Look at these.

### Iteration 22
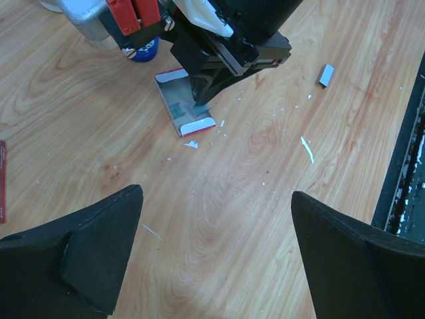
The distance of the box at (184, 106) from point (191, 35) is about 13.6 centimetres.
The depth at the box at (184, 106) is 27.4 centimetres.
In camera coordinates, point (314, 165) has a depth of 30.2 centimetres.
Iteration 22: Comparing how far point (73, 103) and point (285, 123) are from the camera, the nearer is point (73, 103).

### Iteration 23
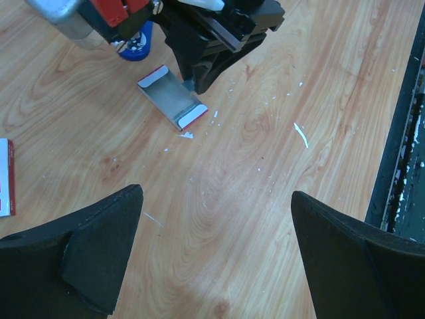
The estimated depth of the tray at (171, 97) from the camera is 28.4 centimetres.

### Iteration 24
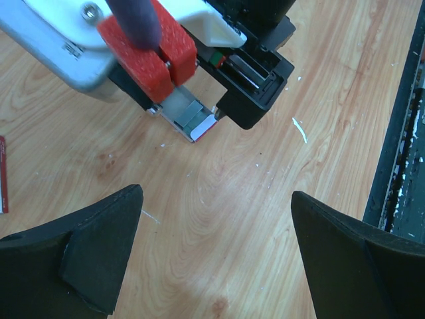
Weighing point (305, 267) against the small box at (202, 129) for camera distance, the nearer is point (305, 267).
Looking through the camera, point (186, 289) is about 23.4 centimetres away.
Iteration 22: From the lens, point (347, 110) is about 33.7 centimetres away.

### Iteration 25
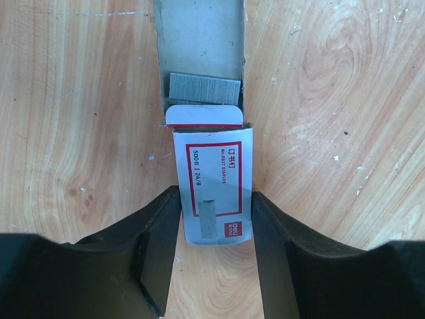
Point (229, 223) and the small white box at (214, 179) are 2.9 centimetres apart.
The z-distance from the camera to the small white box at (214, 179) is 13.0 centimetres.
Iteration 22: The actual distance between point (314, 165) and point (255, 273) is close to 13.8 centimetres.
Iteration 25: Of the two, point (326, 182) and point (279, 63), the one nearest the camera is point (279, 63).
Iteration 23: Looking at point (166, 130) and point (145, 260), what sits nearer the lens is point (145, 260).
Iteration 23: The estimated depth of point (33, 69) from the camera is 26.1 centimetres.
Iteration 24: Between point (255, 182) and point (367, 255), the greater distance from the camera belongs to point (255, 182).
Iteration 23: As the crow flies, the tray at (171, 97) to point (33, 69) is 14.2 centimetres.
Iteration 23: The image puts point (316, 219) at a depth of 11.0 centimetres.
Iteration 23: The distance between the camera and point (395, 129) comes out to 36.0 centimetres.
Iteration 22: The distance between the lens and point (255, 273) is 25.2 centimetres.
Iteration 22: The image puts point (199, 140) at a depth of 27.1 centimetres.
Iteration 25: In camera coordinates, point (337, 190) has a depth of 14.9 centimetres.
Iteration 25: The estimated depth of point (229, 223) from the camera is 14.2 centimetres.
